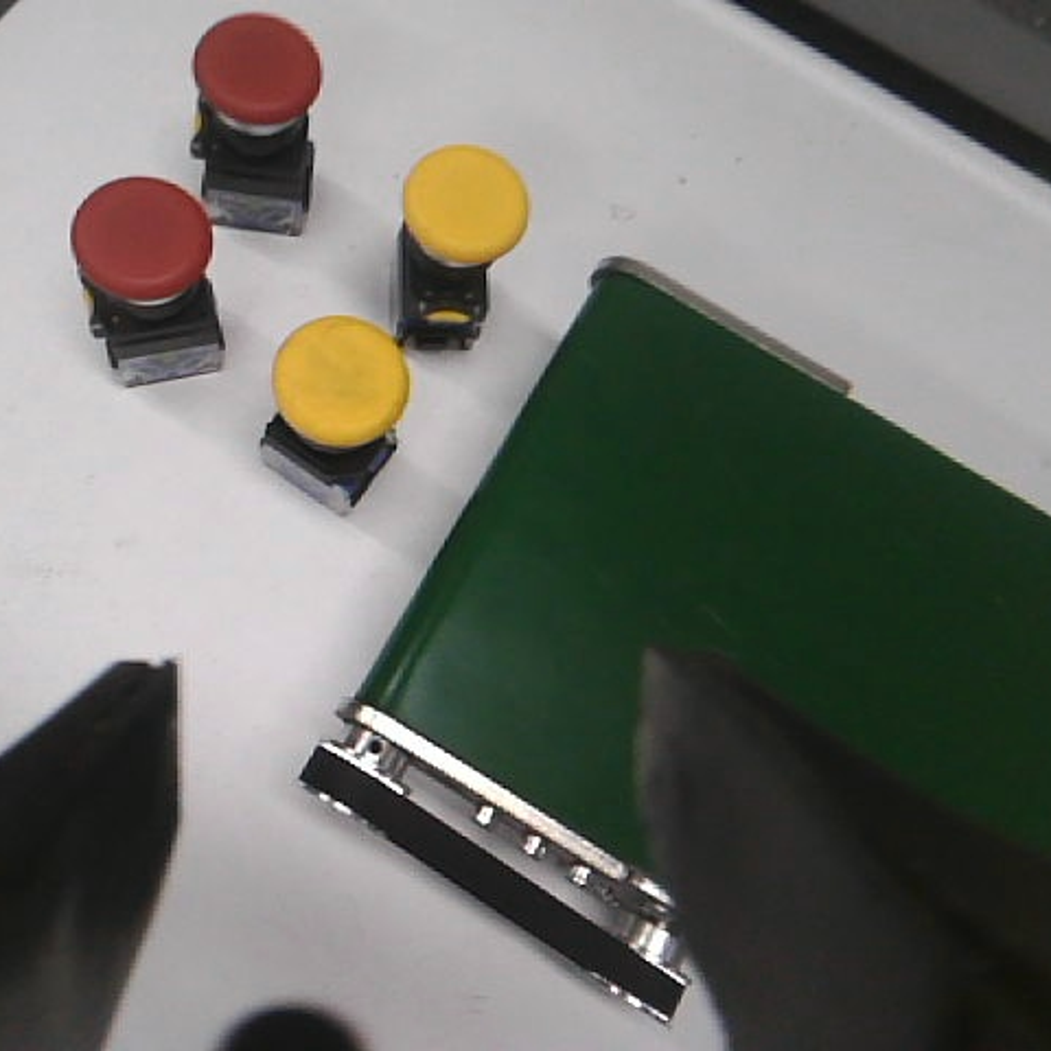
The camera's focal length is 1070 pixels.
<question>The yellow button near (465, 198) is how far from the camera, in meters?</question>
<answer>It's roughly 0.315 meters from the lens.</answer>
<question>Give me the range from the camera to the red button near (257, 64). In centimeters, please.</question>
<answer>32.0 centimeters.</answer>
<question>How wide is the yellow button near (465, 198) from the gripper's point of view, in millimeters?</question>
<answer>The yellow button near (465, 198): about 37 millimeters.</answer>
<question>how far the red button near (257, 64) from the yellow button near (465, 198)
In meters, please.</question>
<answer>approx 0.074 meters</answer>
